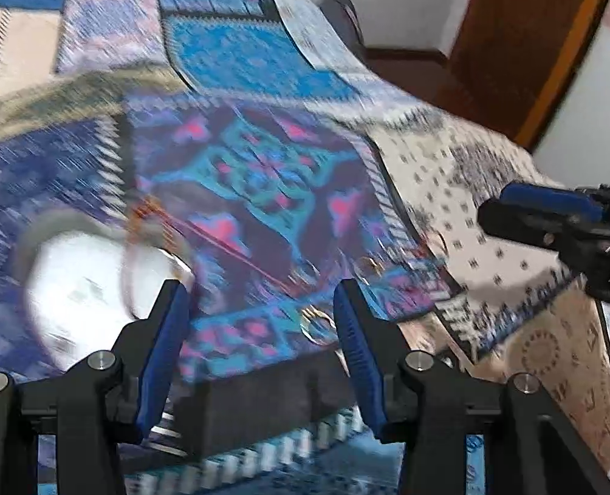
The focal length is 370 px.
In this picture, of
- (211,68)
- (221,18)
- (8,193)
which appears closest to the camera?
(8,193)

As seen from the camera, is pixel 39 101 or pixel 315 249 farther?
pixel 39 101

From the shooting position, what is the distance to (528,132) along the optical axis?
3.566 ft

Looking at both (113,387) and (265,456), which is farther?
(265,456)

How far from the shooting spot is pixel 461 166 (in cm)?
31.9

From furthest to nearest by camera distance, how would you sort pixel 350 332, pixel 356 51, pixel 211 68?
pixel 356 51, pixel 211 68, pixel 350 332

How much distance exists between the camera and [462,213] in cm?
29.3

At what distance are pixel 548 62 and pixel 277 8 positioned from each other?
1519mm

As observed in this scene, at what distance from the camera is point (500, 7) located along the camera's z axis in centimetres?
147.6

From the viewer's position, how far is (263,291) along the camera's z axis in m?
0.23

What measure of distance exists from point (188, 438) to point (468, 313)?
0.19 metres

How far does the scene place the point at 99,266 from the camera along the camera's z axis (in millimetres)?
177

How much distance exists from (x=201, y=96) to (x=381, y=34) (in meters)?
1.78

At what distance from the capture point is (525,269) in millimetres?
243

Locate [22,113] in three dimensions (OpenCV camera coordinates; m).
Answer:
(-0.284, -0.127, 0.280)

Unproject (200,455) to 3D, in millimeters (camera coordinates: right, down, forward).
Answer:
(-46, 100, 152)

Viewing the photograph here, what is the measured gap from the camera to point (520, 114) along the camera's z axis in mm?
1623

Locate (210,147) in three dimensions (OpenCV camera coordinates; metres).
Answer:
(-0.069, -0.073, 0.259)

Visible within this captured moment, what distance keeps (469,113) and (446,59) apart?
49.7 cm

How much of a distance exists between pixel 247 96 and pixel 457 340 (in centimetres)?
33.0

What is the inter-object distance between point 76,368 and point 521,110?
6.774 feet

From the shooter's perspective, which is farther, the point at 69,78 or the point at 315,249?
the point at 69,78

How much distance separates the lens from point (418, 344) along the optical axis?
0.763 ft
